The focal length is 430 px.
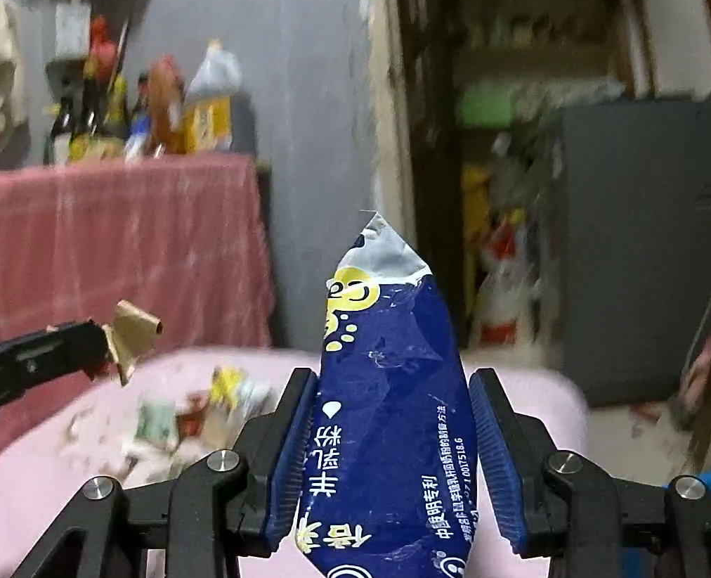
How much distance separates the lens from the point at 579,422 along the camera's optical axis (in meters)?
0.305

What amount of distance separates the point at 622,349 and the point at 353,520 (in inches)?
46.02

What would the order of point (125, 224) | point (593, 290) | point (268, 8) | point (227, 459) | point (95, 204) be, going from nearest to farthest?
point (227, 459) < point (95, 204) < point (125, 224) < point (268, 8) < point (593, 290)

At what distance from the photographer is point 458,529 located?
0.086m

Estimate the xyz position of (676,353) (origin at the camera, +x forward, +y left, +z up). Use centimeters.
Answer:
(94.4, -87.9, -19.2)

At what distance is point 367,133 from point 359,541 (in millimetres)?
725

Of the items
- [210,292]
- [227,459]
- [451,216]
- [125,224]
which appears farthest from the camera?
[451,216]

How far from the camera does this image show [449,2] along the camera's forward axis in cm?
168.3

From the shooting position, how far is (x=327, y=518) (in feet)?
0.292

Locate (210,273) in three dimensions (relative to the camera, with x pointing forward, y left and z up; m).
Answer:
(0.637, 0.223, 0.023)

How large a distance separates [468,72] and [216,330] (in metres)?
1.674

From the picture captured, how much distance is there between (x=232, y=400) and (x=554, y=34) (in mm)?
2031

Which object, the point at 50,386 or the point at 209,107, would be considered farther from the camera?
the point at 209,107

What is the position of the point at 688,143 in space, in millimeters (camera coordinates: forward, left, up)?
(811, -842, 362)

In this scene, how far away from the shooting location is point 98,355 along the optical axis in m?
0.160

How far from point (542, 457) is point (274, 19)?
0.876 meters

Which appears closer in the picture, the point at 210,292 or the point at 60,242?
the point at 60,242

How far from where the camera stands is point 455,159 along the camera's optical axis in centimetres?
151.1

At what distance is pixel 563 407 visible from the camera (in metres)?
0.311

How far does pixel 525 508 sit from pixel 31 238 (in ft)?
1.550

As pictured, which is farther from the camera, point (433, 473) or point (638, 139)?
point (638, 139)

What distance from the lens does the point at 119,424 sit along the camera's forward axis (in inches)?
12.68

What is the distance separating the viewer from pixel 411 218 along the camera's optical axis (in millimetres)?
778
